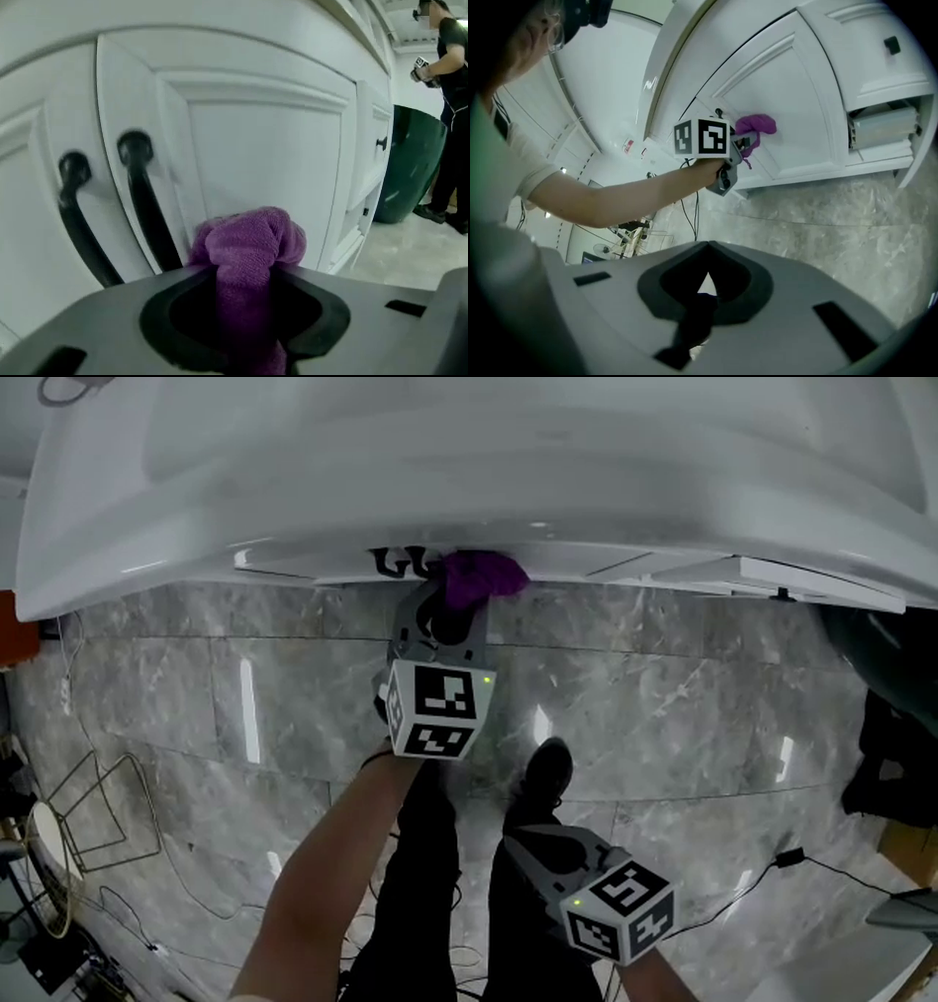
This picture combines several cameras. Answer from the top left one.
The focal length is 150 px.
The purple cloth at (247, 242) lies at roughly 0.084 m from the camera.
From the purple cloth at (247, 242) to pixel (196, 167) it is 0.057 m.
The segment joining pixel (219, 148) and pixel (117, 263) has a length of 0.110 m.
